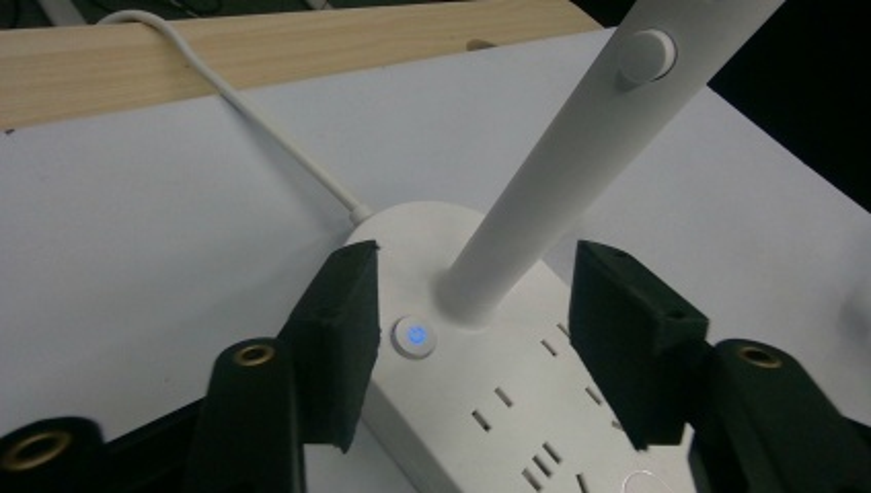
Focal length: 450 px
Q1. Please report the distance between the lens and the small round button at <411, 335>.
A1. Looks like 155 millimetres.

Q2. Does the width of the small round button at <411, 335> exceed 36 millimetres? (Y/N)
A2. N

